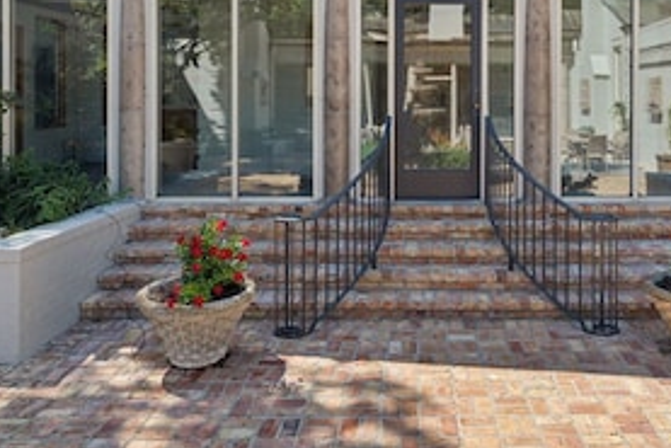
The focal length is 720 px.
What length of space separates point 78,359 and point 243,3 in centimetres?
419

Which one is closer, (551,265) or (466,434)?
(466,434)

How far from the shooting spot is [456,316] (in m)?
6.26

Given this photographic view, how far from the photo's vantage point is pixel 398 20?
25.6ft

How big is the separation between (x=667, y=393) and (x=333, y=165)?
439cm

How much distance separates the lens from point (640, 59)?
24.6ft

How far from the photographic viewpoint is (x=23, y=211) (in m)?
6.90

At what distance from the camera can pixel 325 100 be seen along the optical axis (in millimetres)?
7944

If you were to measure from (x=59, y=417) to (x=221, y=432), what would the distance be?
1033 mm

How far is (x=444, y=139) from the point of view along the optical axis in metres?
7.92

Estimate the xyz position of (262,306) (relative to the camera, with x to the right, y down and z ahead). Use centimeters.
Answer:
(-58, 66, 644)

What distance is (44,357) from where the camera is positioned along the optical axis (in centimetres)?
576

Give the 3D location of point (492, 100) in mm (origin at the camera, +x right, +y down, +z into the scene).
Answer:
(1784, -1398, 7808)

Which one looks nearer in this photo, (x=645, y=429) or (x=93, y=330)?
(x=645, y=429)

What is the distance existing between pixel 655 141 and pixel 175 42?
550cm

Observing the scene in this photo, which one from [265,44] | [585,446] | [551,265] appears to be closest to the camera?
[585,446]

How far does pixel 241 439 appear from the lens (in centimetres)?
426

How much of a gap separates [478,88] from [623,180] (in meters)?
1.94

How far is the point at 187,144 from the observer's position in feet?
27.1

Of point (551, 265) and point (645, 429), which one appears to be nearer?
point (645, 429)

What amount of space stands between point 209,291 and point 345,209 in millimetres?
2193

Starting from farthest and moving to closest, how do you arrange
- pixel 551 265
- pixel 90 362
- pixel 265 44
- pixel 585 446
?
pixel 265 44 > pixel 551 265 > pixel 90 362 > pixel 585 446

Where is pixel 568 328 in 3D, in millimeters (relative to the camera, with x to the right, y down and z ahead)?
(1926, 839, 5854)
